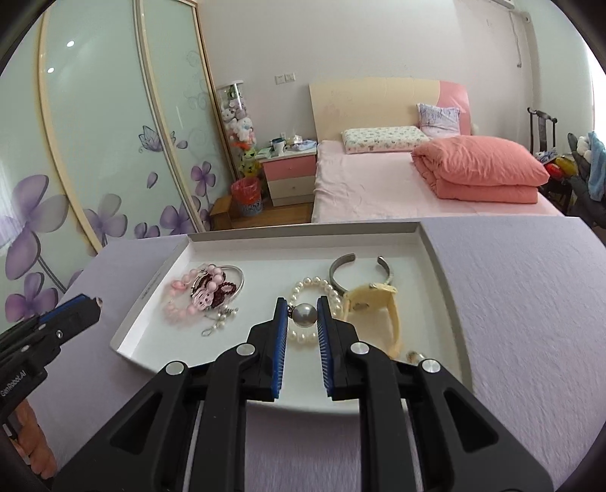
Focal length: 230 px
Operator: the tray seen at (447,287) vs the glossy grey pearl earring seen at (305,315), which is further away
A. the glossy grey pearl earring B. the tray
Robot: B
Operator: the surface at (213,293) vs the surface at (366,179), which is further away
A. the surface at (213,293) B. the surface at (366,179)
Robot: B
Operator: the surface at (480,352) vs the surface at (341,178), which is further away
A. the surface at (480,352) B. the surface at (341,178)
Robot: B
